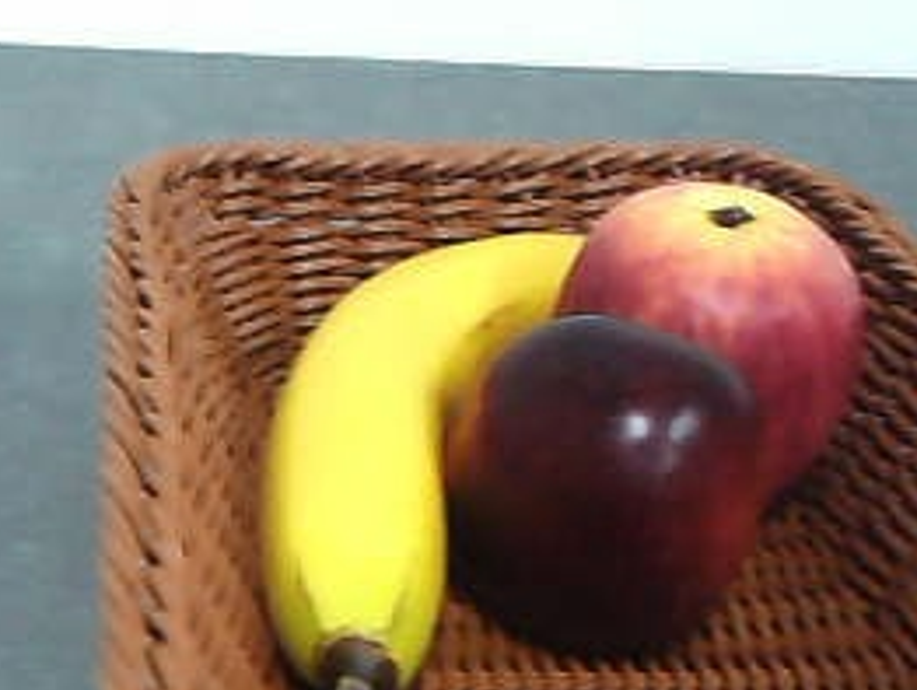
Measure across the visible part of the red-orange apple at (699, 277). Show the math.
True size ≈ 6.8 cm
Edges: (616, 204), (845, 406)
Size in the image = sqrt((845 - 616)^2 + (406 - 204)^2) = 305 px
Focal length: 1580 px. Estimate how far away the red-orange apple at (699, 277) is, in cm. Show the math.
Depth = focal length * true size / size in the image = 1580 * 6.8 / 305 = 35.2 cm
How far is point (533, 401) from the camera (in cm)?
31.1
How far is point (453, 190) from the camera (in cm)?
42.7
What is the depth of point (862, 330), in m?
0.357
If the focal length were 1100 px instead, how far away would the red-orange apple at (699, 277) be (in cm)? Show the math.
Depth = focal length * true size / size in the image = 1100 * 6.8 / 305 = 24.5 cm
